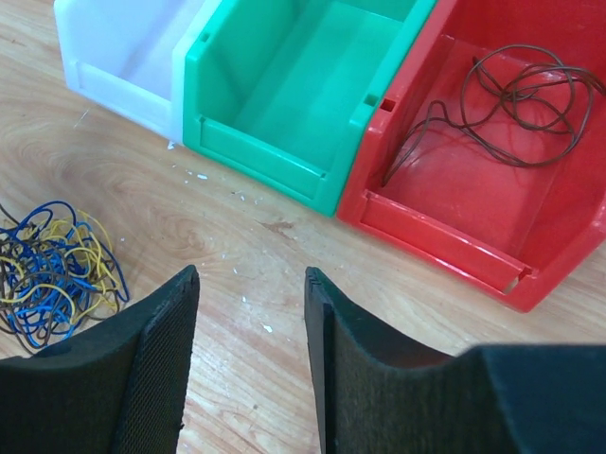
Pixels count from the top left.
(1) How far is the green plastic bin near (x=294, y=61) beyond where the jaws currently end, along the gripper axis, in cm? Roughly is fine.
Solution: 23 cm.
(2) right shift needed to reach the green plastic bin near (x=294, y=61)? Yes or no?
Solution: Yes.
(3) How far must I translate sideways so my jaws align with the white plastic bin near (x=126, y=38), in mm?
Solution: 117 mm to the left.
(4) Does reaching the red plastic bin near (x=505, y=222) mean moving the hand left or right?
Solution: Right.
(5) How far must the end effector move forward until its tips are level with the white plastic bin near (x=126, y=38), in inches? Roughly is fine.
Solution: 10 in.
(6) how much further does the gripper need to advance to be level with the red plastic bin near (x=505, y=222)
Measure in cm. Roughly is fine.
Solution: 9 cm.
